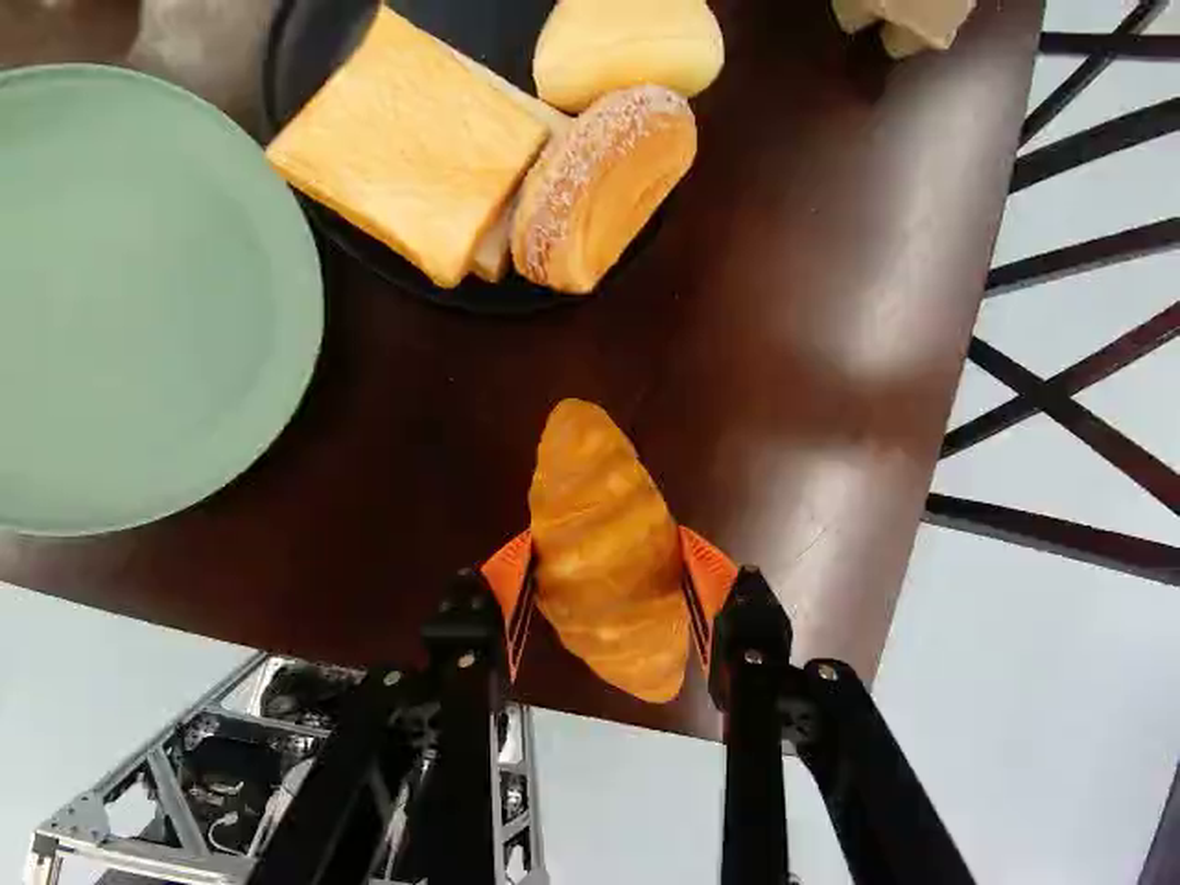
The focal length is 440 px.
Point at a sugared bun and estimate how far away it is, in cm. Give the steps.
Pixel: (603, 190)
Edges: (526, 277), (669, 89)
Apparent size = √((669 − 526)² + (277 − 89)²) = 236 px
Real size ≈ 12.8 cm
Depth = focal length × real size / apparent size = 440 × 12.8 / 236 = 23.9 cm
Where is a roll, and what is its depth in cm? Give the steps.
Pixel: (627, 45)
Edges: (535, 56), (723, 56)
Apparent size = 723 − 535 = 188 px
Real size ≈ 11.1 cm
Depth = focal length × real size / apparent size = 440 × 11.1 / 188 = 26.0 cm
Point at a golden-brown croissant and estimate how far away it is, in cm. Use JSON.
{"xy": [607, 535], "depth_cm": 16.6}
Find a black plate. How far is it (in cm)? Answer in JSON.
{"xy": [338, 225], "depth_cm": 24.9}
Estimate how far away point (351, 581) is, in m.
0.27
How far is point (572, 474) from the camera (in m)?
0.17
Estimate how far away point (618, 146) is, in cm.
23.0
